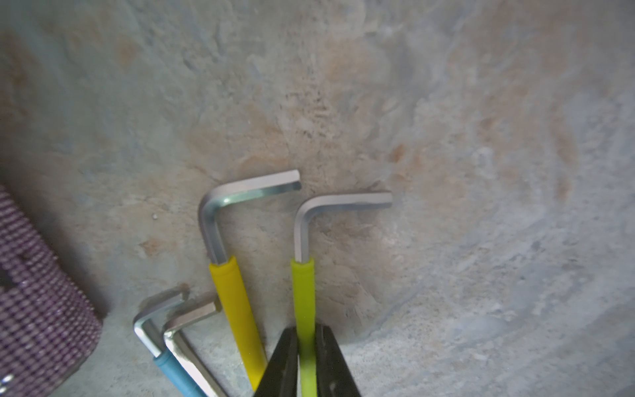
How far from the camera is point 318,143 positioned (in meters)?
0.07

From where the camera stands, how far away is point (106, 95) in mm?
64

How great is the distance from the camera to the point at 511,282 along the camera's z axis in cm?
8.2

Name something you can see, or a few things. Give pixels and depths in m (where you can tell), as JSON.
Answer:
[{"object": "yellow hex key", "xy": [233, 302], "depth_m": 0.080}, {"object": "purple glitter microphone", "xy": [34, 309]}, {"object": "table", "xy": [446, 137], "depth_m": 0.066}, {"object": "blue hex key", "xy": [171, 372], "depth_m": 0.095}, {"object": "bare steel hex key", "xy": [187, 356], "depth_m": 0.096}, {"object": "lime-green hex key", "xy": [304, 292], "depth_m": 0.078}]

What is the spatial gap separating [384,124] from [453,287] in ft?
0.21

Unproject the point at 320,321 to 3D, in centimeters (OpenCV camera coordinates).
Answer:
(0.4, 4.4, 9.0)

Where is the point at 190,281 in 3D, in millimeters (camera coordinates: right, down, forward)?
(-46, 27, 85)

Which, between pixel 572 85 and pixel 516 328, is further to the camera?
pixel 516 328

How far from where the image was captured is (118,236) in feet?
0.26

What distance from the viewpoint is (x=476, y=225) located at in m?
0.07

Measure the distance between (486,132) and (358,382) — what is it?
10.6 centimetres

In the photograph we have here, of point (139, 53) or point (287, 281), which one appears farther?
point (287, 281)

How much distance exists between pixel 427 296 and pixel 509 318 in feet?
0.12

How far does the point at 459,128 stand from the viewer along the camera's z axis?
0.07m

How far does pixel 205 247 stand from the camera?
0.261 feet

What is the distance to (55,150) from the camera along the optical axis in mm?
70

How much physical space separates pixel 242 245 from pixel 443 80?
78 mm

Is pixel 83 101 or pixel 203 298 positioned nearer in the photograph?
pixel 83 101
